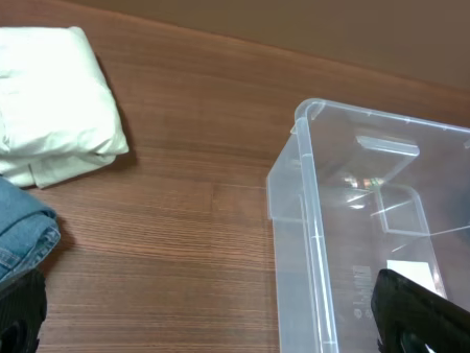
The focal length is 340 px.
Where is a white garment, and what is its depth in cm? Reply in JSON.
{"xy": [45, 135], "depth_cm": 34.2}
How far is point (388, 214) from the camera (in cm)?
47.2
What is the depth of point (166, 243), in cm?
38.8
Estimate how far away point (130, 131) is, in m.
0.446
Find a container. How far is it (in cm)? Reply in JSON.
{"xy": [381, 181], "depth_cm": 47.2}
